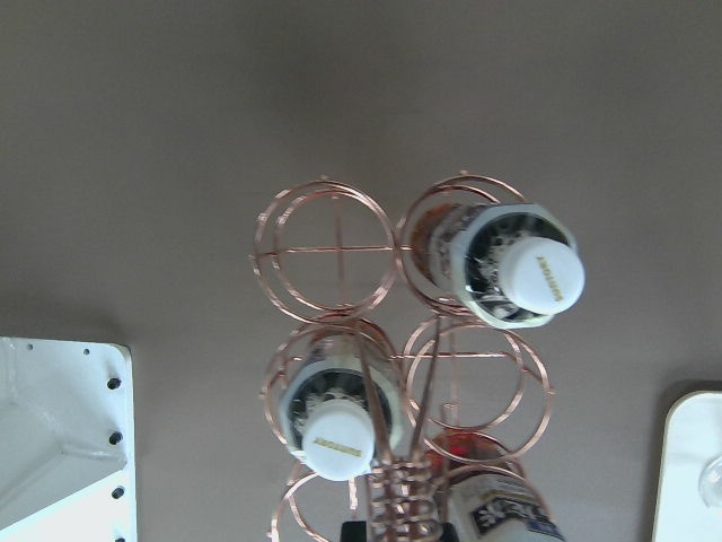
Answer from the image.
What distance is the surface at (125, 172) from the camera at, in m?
0.501
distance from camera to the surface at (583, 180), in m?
0.486
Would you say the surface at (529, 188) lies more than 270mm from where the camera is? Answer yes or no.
yes
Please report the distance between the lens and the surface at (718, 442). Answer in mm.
517
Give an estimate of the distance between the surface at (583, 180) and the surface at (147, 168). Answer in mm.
410
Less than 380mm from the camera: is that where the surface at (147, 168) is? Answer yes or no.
no
